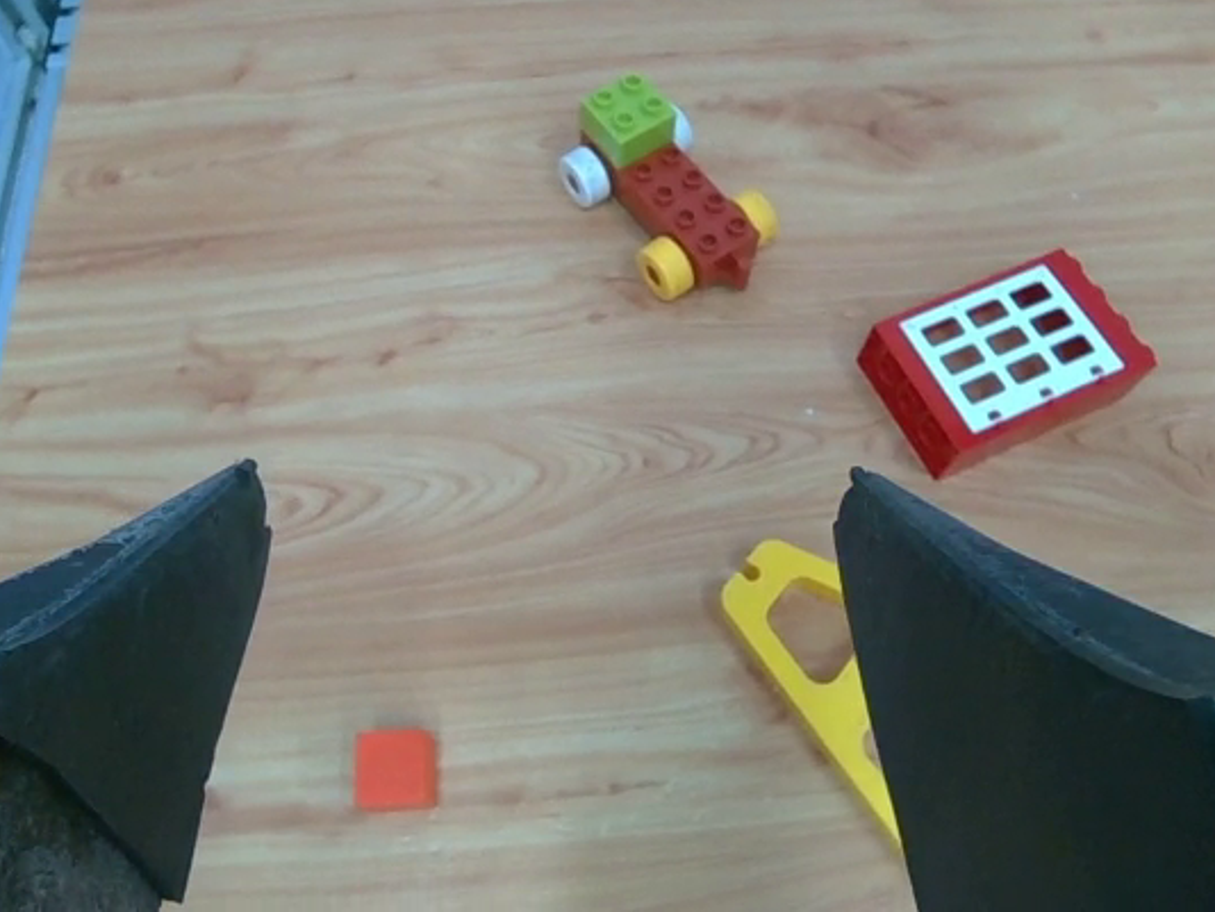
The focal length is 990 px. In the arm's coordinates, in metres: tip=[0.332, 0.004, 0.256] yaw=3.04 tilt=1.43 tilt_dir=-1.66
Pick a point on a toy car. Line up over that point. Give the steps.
Toy car: pixel (626, 162)
Going straight down, the gripper lands at: (583, 763)
Error right in the image ~ 0.020 m
Error up in the image ~ 0.253 m
Image right, in the arm's axes = (cos(yaw), sin(yaw)) = (cos(3.04), sin(3.04)) = (-0.995, 0.101)
Image up, in the arm's axes = (-sin(yaw), cos(yaw)) = (-0.101, -0.995)
Move = error right * image right + error up * image up = 0.020 * (-0.995, 0.101) + 0.253 * (-0.101, -0.995) = (-0.045, -0.250) m
Goal = tip + move = (0.332, 0.004) + (-0.045, -0.250) = (0.287, -0.246) m
Distance to move = sqrt((-0.045)**2 + (-0.250)**2) = 0.254 m
Already lined up (within 0.02 m)? 0.254 >= 0.02, so no
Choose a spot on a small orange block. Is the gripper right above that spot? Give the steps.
Small orange block: pixel (392, 751)
Going straight down, the gripper lands at: (583, 763)
Error right in the image ~ -0.065 m
Error up in the image ~ -0.001 m
Image right, in the arm's axes = (cos(yaw), sin(yaw)) = (cos(3.04), sin(3.04)) = (-0.995, 0.101)
Image up, in the arm's axes = (-sin(yaw), cos(yaw)) = (-0.101, -0.995)
Move = error right * image right + error up * image up = -0.065 * (-0.995, 0.101) + (-0.001) * (-0.101, -0.995) = (0.065, -0.006) m
Goal = tip + move = (0.332, 0.004) + (0.065, -0.006) = (0.397, -0.002) m
Distance to move = sqrt(0.065**2 + (-0.006)**2) = 0.065 m
Lined up (within 0.02 m)? 0.065 >= 0.02, so no
